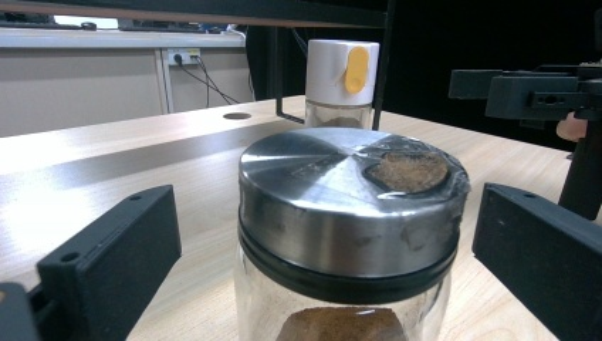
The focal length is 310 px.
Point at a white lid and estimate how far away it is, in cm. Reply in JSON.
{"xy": [335, 56], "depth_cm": 26.8}
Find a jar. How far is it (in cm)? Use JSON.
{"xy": [308, 279], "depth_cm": 8.1}
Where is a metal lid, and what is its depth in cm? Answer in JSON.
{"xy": [337, 219], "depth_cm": 7.4}
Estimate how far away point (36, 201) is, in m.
0.28
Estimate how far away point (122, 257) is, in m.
0.06
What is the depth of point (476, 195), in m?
0.33
